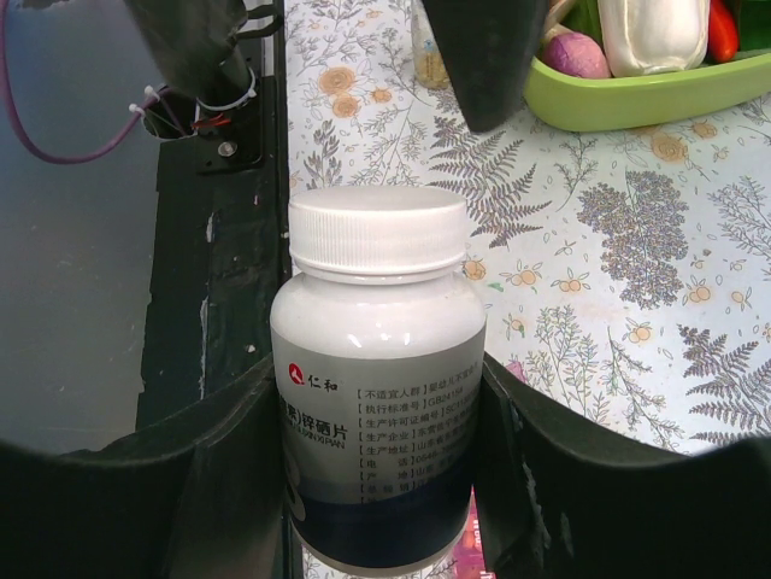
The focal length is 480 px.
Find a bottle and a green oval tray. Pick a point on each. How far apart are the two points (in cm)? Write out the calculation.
Bottle: pixel (378, 325), depth ≈ 9.2 cm
Green oval tray: pixel (569, 103), depth ≈ 38.9 cm
Gap across the image ≈ 22.4 cm
Depth gap = 38.9 - 9.2 = 29.7 cm
Total distance = √(gap across the image² + depth gap²) = √(22.4² + 29.7²) = 37.2 cm
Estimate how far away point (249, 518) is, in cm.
9.4
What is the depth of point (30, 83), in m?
0.564
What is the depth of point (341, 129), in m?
0.474
